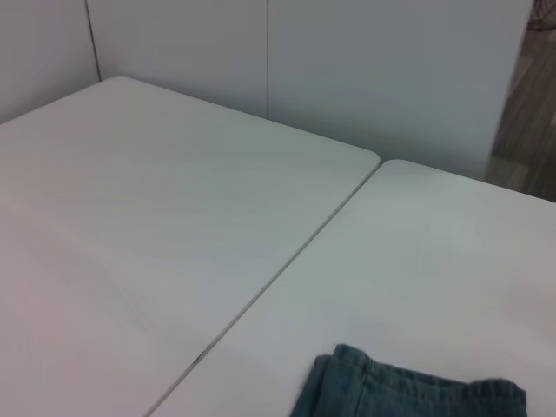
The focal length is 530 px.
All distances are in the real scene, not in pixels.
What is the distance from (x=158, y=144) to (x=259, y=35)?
0.814 ft

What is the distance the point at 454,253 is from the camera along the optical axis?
2.106 ft

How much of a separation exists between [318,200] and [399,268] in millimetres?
161

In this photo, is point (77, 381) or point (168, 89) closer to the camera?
point (77, 381)

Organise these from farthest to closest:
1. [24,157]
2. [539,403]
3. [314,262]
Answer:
[24,157], [314,262], [539,403]

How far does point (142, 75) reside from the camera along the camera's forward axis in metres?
1.055

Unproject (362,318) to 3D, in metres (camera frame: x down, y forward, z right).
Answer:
(0.113, 0.558, 0.095)

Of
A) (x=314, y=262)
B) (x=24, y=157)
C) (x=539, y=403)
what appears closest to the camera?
(x=539, y=403)

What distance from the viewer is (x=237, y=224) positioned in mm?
685

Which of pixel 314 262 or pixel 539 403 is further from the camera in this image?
pixel 314 262

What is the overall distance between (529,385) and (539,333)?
0.070 meters

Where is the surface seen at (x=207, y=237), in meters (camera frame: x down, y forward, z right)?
(0.033, 0.664, -0.081)

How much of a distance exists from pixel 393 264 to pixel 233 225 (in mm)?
207

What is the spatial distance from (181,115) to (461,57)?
18.42 inches

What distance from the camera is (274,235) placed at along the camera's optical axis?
0.667 metres

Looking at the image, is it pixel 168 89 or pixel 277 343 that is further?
pixel 168 89

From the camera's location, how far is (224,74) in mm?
963

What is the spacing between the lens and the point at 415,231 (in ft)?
2.218

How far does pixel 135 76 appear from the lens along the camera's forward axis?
3.487 feet

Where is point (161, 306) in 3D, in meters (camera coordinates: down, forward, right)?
(0.102, 0.568, -0.119)

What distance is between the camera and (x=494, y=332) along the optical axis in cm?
54.4

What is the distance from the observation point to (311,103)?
0.908m

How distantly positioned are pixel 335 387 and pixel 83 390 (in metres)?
0.228
